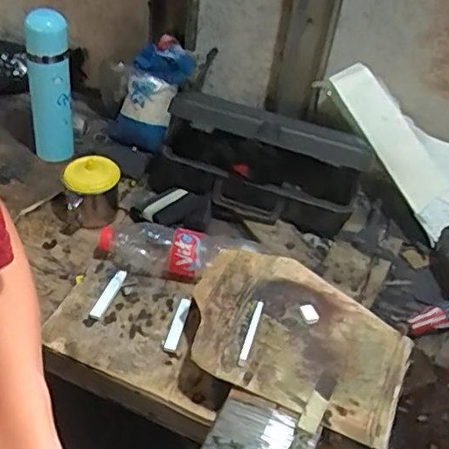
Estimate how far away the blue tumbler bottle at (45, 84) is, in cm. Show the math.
Edge pixels: (44, 7), (55, 162)
True span ~ 23.9 cm
Span in the image = sqrt((55 - 44)**2 + (162 - 7)**2) = 155 px
Focal length ~ 570 px
Depth = focal length * true span / span in the image = 570 * 23.9 / 155 = 87.9 cm
